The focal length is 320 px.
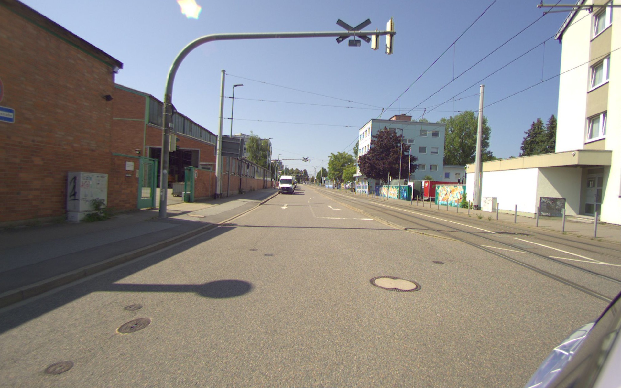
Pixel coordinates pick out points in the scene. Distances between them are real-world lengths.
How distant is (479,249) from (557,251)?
2.07 meters

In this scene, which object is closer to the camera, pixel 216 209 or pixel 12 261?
pixel 12 261

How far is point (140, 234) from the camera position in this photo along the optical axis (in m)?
8.07

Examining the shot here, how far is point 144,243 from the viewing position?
7.09 m

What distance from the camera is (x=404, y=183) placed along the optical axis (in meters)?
44.6

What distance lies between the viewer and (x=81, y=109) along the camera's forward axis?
31.5ft

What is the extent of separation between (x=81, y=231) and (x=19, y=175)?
1.96 m

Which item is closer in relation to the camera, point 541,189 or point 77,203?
point 77,203

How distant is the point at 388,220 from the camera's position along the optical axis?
13600mm

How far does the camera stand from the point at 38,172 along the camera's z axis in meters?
8.23

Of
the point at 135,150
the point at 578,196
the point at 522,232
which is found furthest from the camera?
the point at 135,150

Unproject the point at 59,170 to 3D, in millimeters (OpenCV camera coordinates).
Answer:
(-6823, -513, 8873)

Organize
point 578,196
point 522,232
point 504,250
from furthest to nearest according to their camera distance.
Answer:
1. point 578,196
2. point 522,232
3. point 504,250

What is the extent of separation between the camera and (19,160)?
770 cm

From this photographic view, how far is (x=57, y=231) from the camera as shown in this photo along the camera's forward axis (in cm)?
750

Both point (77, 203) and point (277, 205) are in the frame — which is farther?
point (277, 205)

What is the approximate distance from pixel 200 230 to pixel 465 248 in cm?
733

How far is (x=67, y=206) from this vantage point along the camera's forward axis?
912 centimetres

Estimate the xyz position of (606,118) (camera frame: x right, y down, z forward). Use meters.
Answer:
(15.37, -3.56, 16.45)

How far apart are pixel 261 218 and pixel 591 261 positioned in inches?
433

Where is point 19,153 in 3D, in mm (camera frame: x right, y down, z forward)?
(-6883, -858, 7713)

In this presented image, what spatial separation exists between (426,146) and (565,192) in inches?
1960

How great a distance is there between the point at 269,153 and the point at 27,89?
69.3 metres
